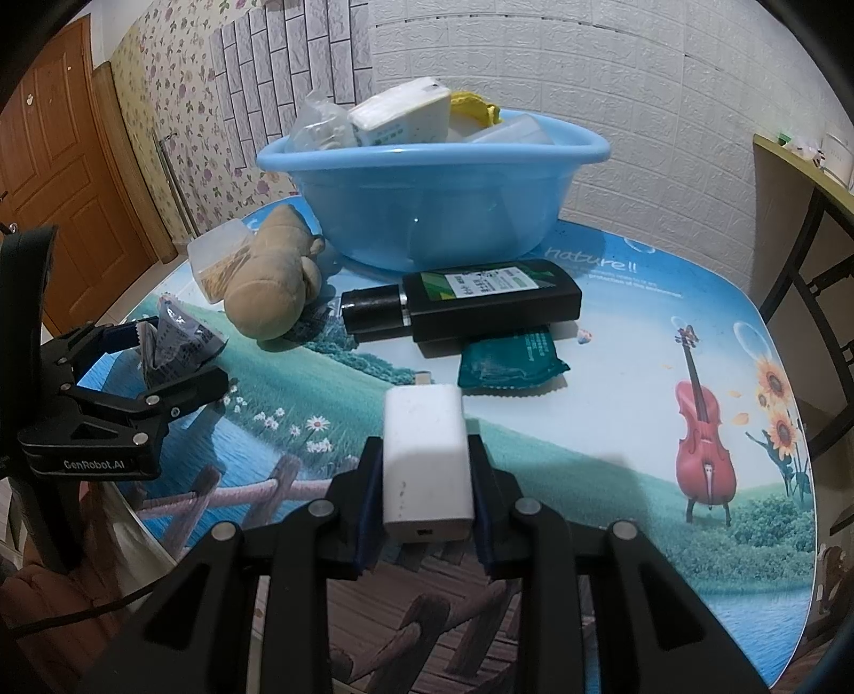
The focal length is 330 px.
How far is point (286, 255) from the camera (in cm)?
17.1
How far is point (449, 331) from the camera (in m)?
0.150
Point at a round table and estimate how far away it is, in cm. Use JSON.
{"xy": [641, 427], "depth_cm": 13.2}
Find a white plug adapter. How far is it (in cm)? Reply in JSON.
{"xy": [427, 459], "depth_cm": 9.3}
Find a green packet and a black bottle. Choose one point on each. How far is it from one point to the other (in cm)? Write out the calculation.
Green packet: pixel (513, 363), depth ≈ 14.8 cm
Black bottle: pixel (481, 305), depth ≈ 14.5 cm
Offset across the image ≈ 3.1 cm
Depth offset = 14.8 − 14.5 = 0.3 cm
Total distance = √(offset across the image² + depth offset²) = √(3.1² + 0.3²) = 3.1 cm
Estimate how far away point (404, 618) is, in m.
0.088
